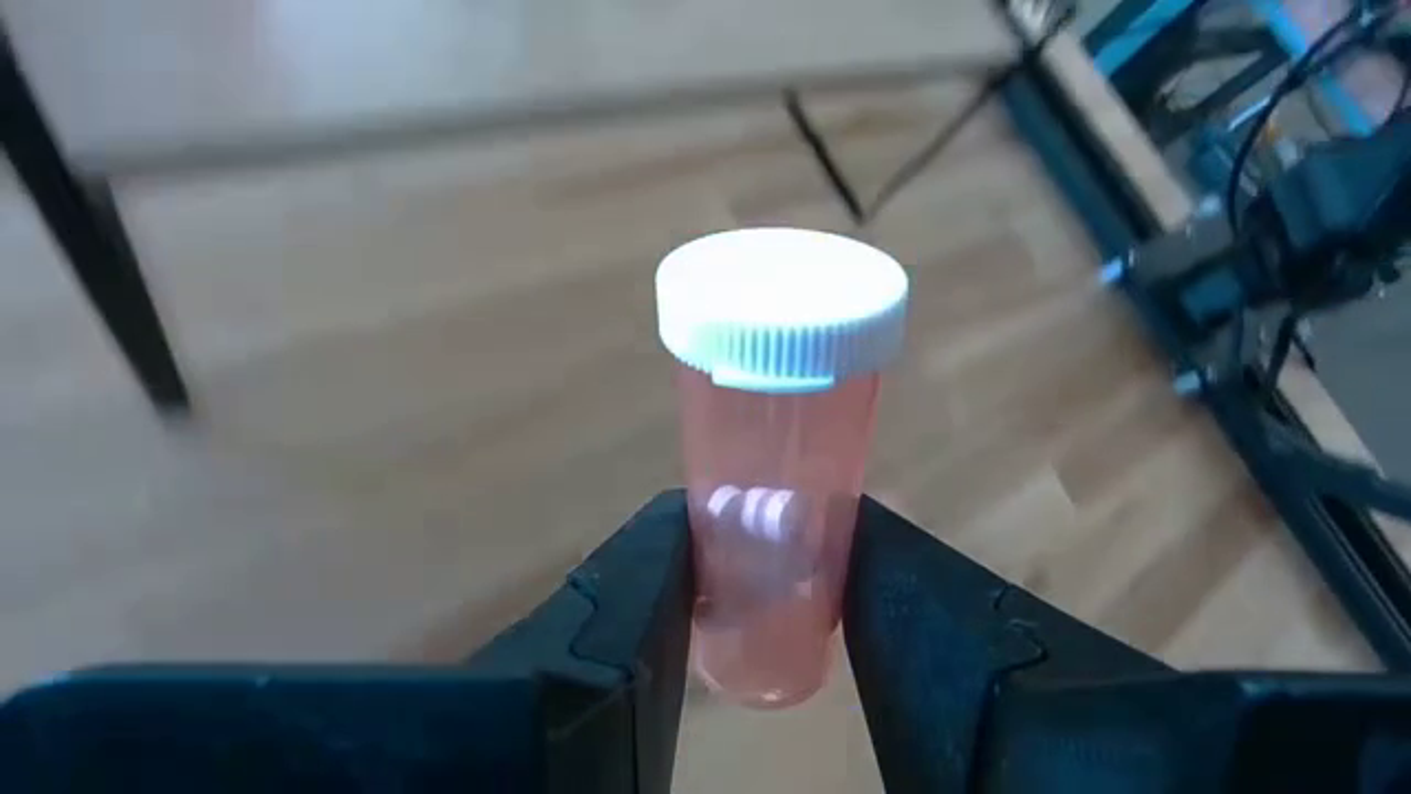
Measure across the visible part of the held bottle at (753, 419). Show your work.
True size ≈ 6.1 cm
Endpoints: (699, 668), (795, 231)
Size in the image = √((795 − 699)² + (668 − 231)²) = 447 px
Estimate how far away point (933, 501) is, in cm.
41.7
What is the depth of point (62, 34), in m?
0.17
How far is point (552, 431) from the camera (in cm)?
34.1
